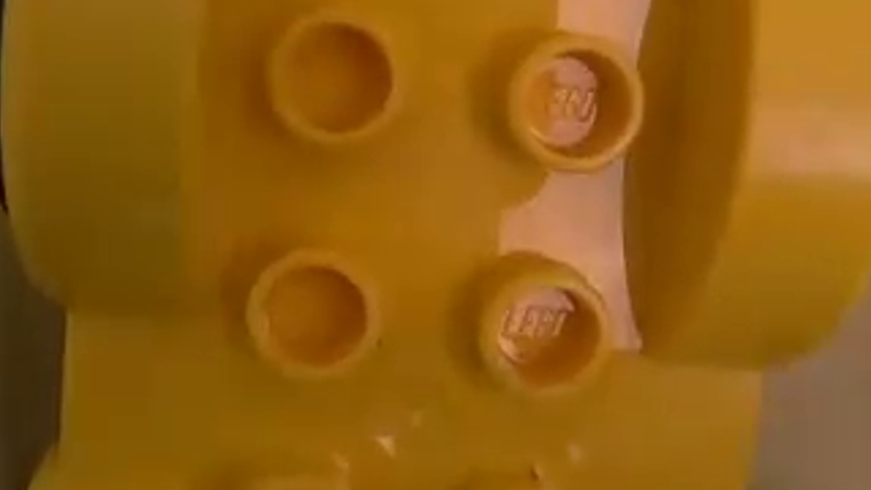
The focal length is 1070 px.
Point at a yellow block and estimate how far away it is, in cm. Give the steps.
Location: (464, 85)
Edges: (47, 290), (830, 324)
Size in the image = √((830 - 47)² + (324 - 290)²) = 784 px
Actual size ≈ 5.3 cm
Depth = focal length · actual size / size in the image = 1070 · 5.3 / 784 = 7.2 cm
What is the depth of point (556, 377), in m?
0.07
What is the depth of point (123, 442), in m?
0.08
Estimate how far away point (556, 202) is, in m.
0.07
